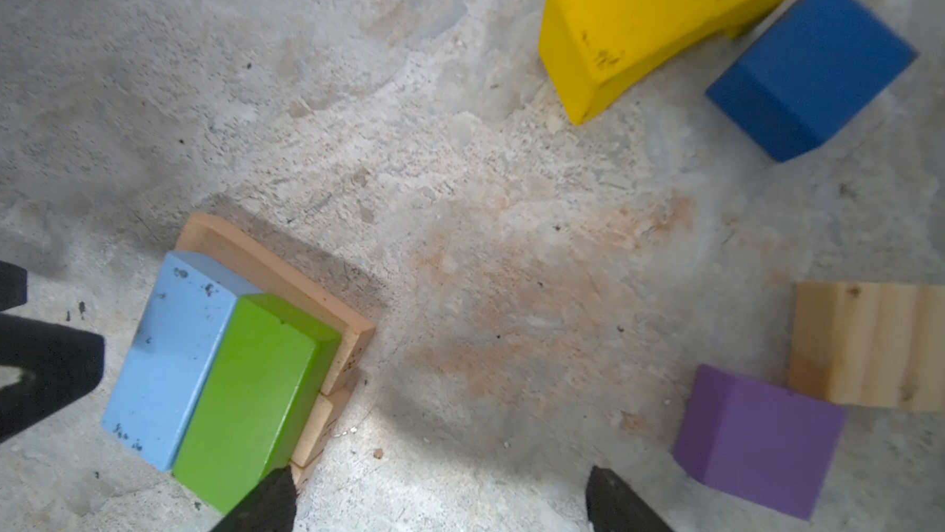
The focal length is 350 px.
Stitching this image onto the left end of a panorama, would the green wooden bar sit nearer the stitch line than the far edge?
(A) yes
(B) no
Answer:
(B) no
If a reach ended at the dark-blue wooden cube at column 827, row 57 instead of the green wooden bar, which way must the arm go to fix it, right or left?
(A) left
(B) right
Answer:
(A) left
Is the strip of image to the left of the yellow arched wooden block at column 634, row 2 narrower than the strip to its right?
(A) no
(B) yes
Answer:
(A) no
If a cloth is pulled across the picture starting from the left edge, which gets covered first: the yellow arched wooden block at column 634, row 2 or the dark-blue wooden cube at column 827, row 57?
(A) the yellow arched wooden block
(B) the dark-blue wooden cube
Answer:
(A) the yellow arched wooden block
Which way should the wrist camera pan, right or left, to push the purple wooden cube at column 757, row 437 out of the image soonest?
(A) left
(B) right
Answer:
(A) left
Would it be wrong to say the purple wooden cube at column 757, row 437 is in the left half of the picture?
(A) no
(B) yes
Answer:
(B) yes
